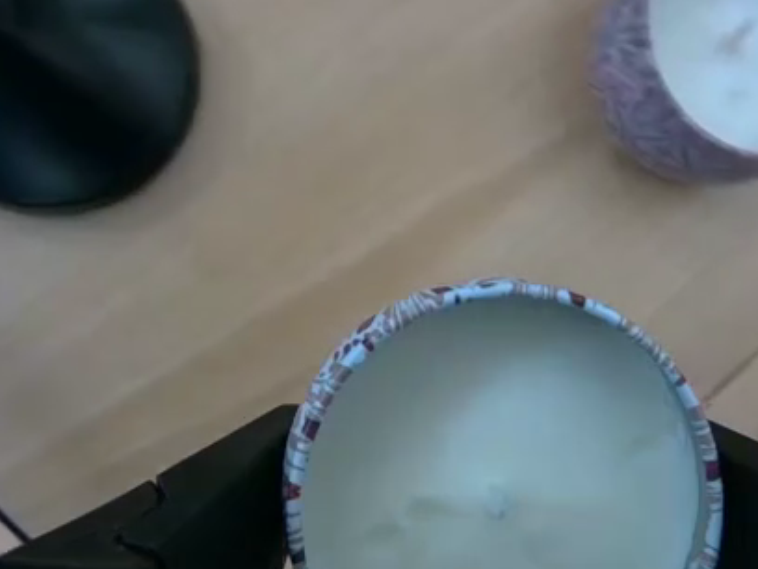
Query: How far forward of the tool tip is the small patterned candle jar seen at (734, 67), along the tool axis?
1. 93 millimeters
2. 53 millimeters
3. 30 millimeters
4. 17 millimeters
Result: 2
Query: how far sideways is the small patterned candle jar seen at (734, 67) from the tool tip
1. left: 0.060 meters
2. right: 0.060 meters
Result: 2
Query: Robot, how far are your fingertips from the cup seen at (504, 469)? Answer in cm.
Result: 2.1 centimeters
